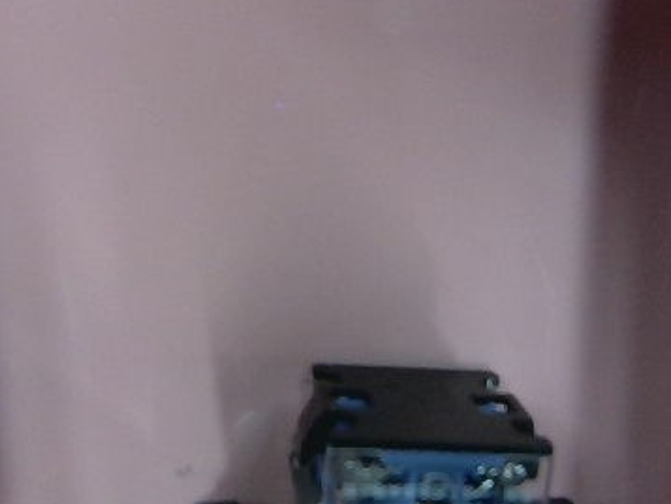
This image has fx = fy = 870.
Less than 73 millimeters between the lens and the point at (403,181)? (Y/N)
N
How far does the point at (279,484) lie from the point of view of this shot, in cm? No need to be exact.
15 centimeters
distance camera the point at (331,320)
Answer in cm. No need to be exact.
15 centimeters
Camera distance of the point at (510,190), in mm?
143 millimeters
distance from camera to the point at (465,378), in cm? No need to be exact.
15 centimeters
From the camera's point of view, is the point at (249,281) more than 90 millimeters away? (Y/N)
Y
